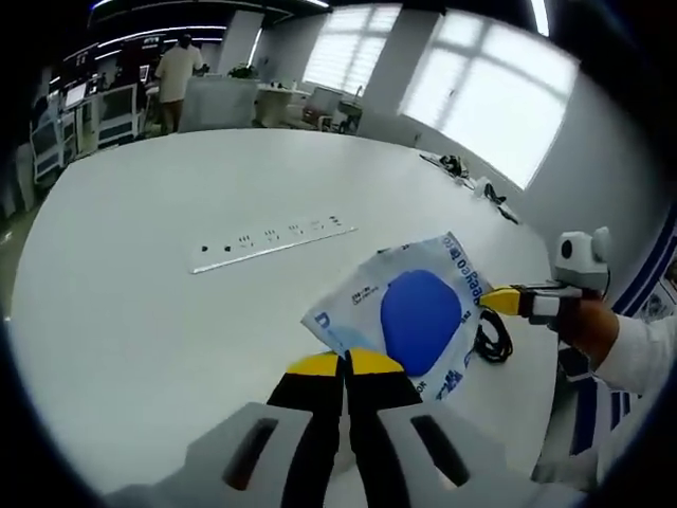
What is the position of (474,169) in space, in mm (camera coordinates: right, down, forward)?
(1328, -842, 1908)

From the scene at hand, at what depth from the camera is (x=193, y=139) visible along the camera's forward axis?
0.499 meters

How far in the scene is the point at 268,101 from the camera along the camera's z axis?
259.2 centimetres

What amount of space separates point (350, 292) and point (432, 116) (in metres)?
2.679

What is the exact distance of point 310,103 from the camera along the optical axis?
245.9 cm

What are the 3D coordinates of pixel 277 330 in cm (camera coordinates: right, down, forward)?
(-7.2, 8.4, 21.9)

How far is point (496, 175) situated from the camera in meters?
1.747

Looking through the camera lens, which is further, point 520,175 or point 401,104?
point 401,104

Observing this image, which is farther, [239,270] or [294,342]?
[239,270]

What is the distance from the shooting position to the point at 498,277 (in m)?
0.476

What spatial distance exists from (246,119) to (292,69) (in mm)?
3871

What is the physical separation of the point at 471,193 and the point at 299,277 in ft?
3.740

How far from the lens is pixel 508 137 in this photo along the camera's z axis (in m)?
1.543

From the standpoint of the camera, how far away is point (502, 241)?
695 millimetres

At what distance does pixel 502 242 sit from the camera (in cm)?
68.9

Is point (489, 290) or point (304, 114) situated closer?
point (489, 290)

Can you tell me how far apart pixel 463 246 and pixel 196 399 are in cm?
60.8

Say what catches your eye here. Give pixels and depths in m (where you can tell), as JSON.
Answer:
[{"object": "flat socket strip", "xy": [273, 243], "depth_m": 0.311}, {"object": "white table", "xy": [147, 275]}, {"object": "cable", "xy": [494, 341]}, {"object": "person", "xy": [179, 69]}]
